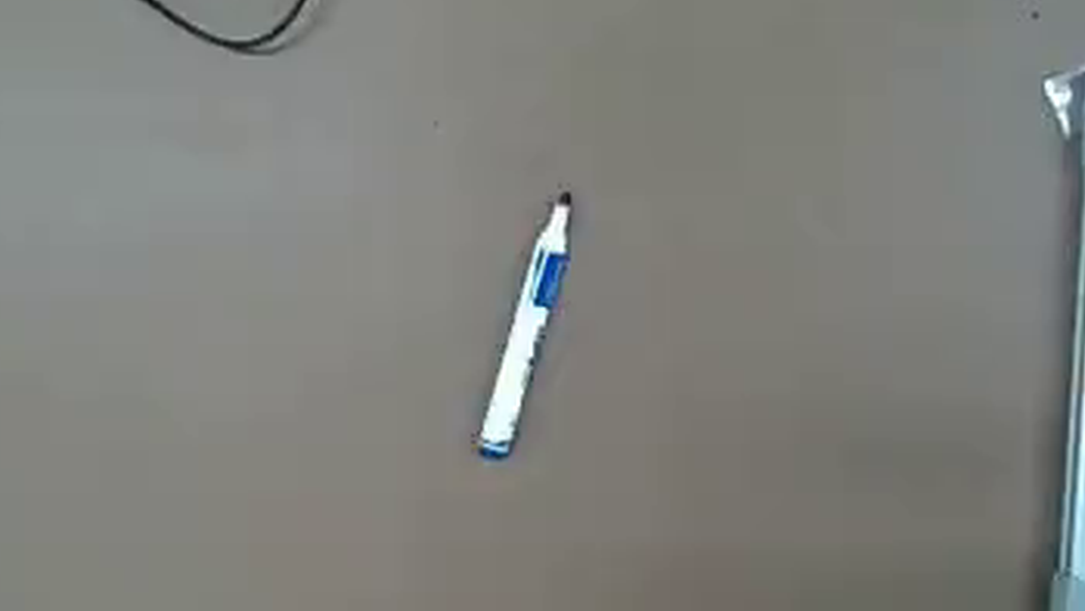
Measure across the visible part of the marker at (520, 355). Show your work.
Actual size ≈ 13.8 cm
Opposite edges: (490, 459), (569, 194)
Size in the image = √((569 - 490)² + (459 - 194)²) = 277 px
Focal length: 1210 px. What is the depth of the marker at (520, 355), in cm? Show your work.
Distance from the camera = focal length × actual size / size in the image = 1210 × 13.8 / 277 = 60.3 cm
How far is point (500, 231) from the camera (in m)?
0.60
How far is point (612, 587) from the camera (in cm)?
62.1
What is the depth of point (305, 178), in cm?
60.7
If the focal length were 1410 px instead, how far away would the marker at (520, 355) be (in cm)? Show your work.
Distance from the camera = focal length × actual size / size in the image = 1410 × 13.8 / 277 = 70.2 cm
